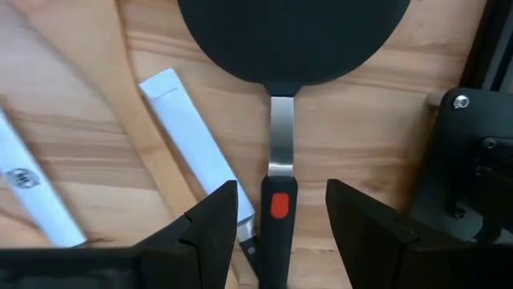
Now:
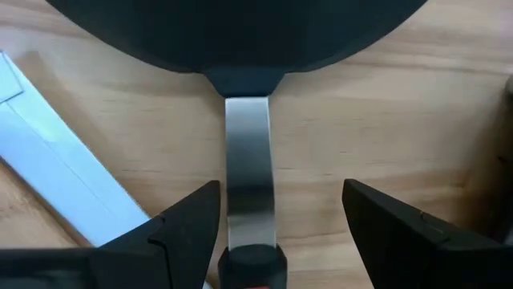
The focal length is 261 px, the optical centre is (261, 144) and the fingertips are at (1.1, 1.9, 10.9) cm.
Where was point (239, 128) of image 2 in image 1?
[277, 114]
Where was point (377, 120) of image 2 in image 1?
[352, 114]
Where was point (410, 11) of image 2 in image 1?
[369, 55]
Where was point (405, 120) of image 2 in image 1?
[368, 115]
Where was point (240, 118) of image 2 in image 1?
[278, 108]
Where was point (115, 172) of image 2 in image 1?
[212, 132]
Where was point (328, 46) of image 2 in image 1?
[325, 72]
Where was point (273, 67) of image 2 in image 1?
[295, 82]
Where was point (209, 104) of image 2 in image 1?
[262, 99]
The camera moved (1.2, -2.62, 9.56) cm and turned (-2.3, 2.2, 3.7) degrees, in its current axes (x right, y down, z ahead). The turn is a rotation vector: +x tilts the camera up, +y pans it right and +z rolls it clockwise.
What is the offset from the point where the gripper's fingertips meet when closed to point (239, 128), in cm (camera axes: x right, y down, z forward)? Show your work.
In image 1: (277, 114)
Lens distortion: small
Without the rotation = (277, 114) rotated by (2.3, -2.2, -3.7) degrees = (265, 103)
Shift in x = 265 - 239 = 26 px
Pixels from centre = 265 - 261 = 4 px
Depth = (focal length * move right - pixels from centre * move ahead) / shift = (261 * 1.2 - 4 * 9.56) / 26 = (313.2 - 38.24) / 26 = 274.96 / 26 = 10.6 cm
Right of the camera = (x - centre x) * depth / focal length = (239 - 261) * 10.6 / 261 = -0.9 cm
Down from the camera = (y - centre y) * depth / focal length = (128 - 144) * 10.6 / 261 = -0.6 cm
From the fingertips = (right, down, depth) - fingertips = (-0.9, -0.6, 10.6) - (1.1, 1.9, 10.9) = (-2.0, -2.5, -0.3) cm
Would the fingertips close on that exact spot? no
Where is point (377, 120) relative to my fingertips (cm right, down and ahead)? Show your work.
In image 1: (352, 114)
Lens distortion: small
Without the rotation = (352, 114) rotated by (2.3, -2.2, -3.7) degrees = (339, 98)
Shift in x = 339 - 377 = -38 px
Pixels from centre = 339 - 261 = 78 px
Depth = (focal length * move right - pixels from centre * move ahead) / shift = (261 * 1.2 - 78 * 9.56) / (-38) = (313.2 - 745.68) / (-38) = -432.48 / (-38) = 11.4 cm
Right of the camera = (x - centre x) * depth / focal length = (377 - 261) * 11.4 / 261 = 5.1 cm
Down from the camera = (y - centre y) * depth / focal length = (120 - 144) * 11.4 / 261 = -1.0 cm
From the fingertips = (right, down, depth) - fingertips = (5.1, -1.0, 11.4) - (1.1, 1.9, 10.9) = (4.0, -2.9, 0.5) cm
Would the fingertips close on that exact spot? no
